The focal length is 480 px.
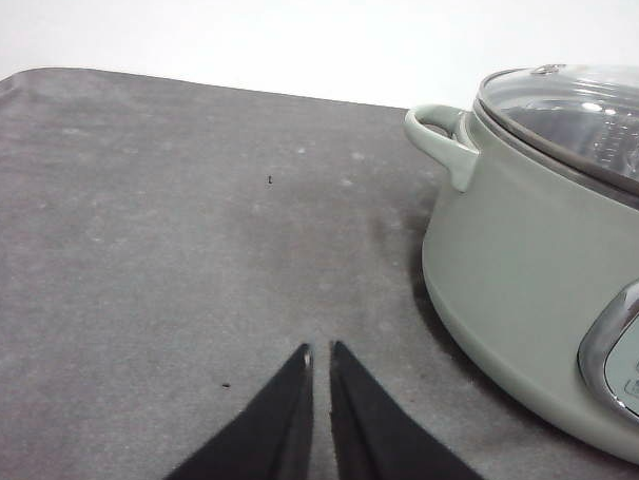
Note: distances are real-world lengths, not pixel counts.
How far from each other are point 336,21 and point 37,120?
400 mm

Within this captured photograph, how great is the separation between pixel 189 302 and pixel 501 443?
0.199m

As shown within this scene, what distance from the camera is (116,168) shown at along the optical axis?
1.475 ft

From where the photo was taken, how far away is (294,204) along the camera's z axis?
43.7 cm

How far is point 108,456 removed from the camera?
0.716 feet

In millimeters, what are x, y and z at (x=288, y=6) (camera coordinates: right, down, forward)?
(-42, -318, 659)

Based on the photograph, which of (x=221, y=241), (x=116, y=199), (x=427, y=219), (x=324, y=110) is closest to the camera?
(x=221, y=241)

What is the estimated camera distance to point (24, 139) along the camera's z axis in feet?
1.561

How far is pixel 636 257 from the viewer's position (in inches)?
7.27

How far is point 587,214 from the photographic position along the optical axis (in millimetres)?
195

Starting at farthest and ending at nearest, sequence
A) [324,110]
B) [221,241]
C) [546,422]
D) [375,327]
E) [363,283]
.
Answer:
[324,110], [221,241], [363,283], [375,327], [546,422]

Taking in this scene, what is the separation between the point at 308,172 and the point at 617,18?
0.535 m

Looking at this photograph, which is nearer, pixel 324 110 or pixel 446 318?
pixel 446 318

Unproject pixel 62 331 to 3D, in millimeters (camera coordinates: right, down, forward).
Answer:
(-145, 52, 276)

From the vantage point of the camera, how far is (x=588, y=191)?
19.3 cm

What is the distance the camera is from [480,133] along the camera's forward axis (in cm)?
25.2

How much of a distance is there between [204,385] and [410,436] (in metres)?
0.195

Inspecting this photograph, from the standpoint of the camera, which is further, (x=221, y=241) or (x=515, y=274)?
(x=221, y=241)

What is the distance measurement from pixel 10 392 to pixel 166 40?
56.5cm

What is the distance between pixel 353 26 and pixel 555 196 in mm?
550

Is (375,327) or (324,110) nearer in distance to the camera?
(375,327)

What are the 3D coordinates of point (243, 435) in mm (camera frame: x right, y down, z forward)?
(-13, 34, 85)

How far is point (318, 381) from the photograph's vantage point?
268mm
